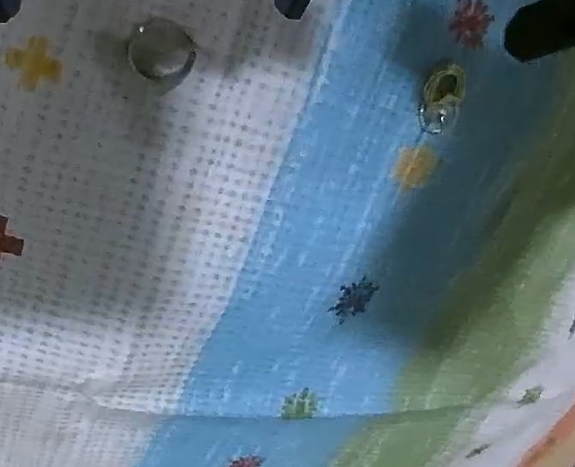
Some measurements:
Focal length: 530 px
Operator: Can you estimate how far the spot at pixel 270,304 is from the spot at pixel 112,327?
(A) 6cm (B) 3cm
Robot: (A) 6cm
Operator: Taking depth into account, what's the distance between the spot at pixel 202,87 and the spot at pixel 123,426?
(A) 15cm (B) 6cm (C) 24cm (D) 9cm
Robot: (A) 15cm
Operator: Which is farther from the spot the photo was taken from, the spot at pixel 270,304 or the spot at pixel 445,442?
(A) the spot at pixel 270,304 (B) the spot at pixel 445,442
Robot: (B) the spot at pixel 445,442
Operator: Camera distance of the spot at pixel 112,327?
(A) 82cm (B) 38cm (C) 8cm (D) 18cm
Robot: (D) 18cm
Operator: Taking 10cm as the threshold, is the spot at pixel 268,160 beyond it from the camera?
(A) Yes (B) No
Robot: (A) Yes
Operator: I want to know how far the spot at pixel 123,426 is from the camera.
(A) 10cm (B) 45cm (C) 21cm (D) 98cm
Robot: (C) 21cm
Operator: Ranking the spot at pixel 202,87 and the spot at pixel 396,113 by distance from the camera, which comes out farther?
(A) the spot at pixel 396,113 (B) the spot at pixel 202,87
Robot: (A) the spot at pixel 396,113
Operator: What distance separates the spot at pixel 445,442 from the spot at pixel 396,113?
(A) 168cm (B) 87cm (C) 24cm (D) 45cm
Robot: (C) 24cm
